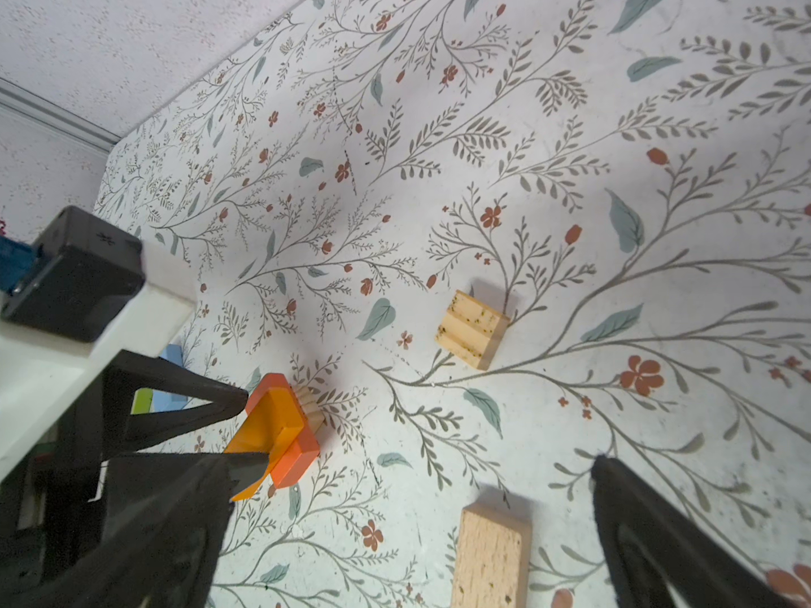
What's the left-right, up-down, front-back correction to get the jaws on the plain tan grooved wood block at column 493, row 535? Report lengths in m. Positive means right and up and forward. (0.037, -0.087, 0.036)
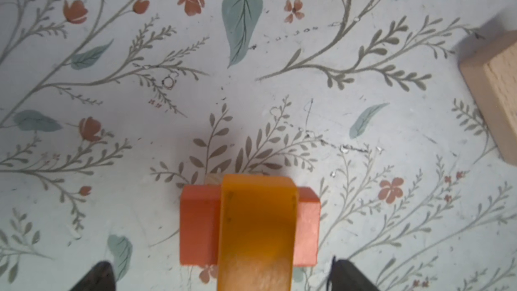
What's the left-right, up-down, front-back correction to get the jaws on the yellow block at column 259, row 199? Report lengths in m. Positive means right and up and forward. (0.013, 0.018, 0.017)
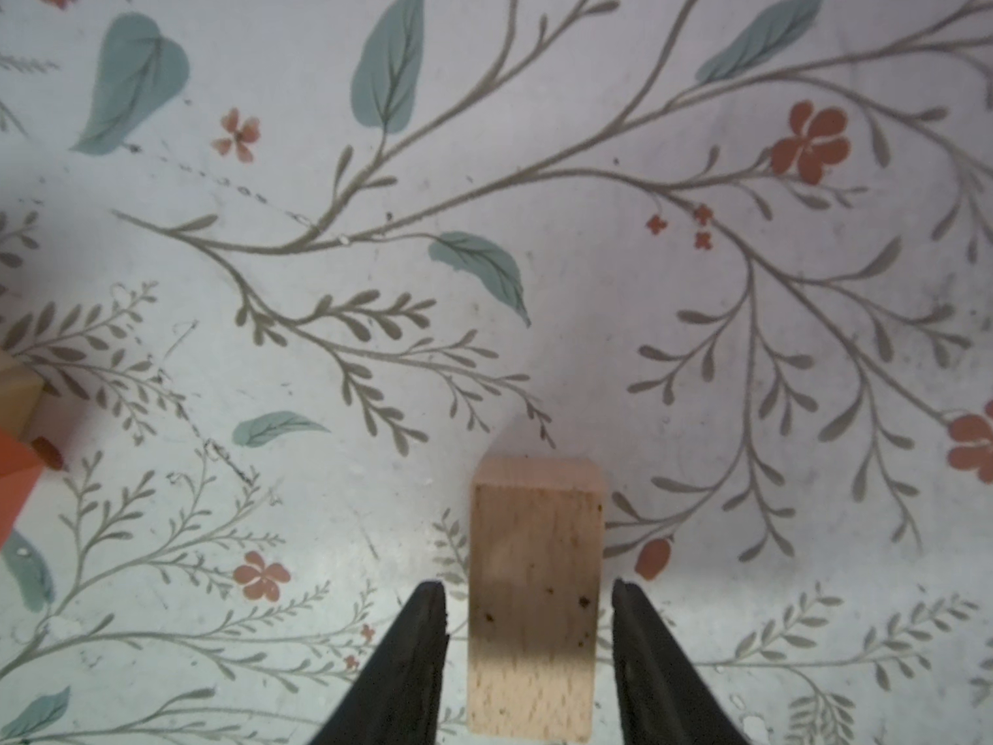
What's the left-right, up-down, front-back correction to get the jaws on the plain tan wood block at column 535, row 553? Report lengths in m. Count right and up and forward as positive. (0.002, 0.009, 0.006)
